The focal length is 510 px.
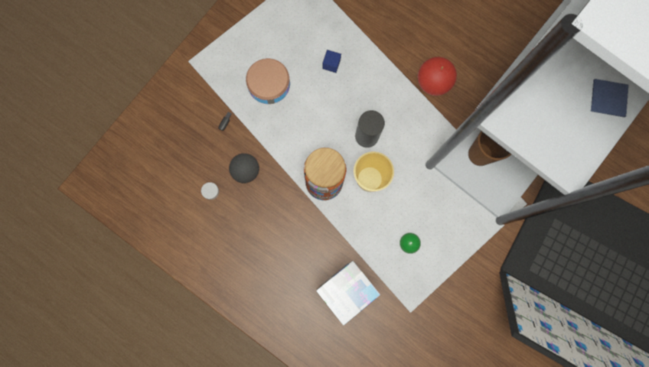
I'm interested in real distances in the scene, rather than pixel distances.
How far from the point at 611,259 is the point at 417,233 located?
363mm

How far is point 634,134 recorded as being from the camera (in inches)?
39.51

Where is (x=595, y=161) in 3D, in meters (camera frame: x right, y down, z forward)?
(0.372, -0.030, 0.695)

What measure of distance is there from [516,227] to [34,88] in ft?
5.654

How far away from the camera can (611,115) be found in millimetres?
708

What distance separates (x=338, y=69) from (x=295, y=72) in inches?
3.45

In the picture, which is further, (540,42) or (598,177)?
(598,177)

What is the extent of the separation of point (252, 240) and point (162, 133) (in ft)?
0.906

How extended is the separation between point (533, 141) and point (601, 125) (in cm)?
9.9

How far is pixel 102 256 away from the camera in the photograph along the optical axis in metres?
1.738

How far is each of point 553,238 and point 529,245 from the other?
0.049 meters

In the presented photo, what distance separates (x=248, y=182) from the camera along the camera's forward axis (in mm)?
946

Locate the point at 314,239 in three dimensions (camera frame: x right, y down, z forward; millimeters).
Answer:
(-18, 106, 958)

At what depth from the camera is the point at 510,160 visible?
97.6cm

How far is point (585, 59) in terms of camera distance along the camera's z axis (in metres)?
0.722

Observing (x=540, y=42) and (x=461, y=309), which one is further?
(x=461, y=309)

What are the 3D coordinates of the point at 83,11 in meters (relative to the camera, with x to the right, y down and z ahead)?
(-0.901, -0.643, 1.901)

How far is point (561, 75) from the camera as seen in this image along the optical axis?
718 mm

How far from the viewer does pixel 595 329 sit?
891 millimetres

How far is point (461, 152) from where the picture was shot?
97.7cm

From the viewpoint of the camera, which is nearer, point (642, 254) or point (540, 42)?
point (540, 42)
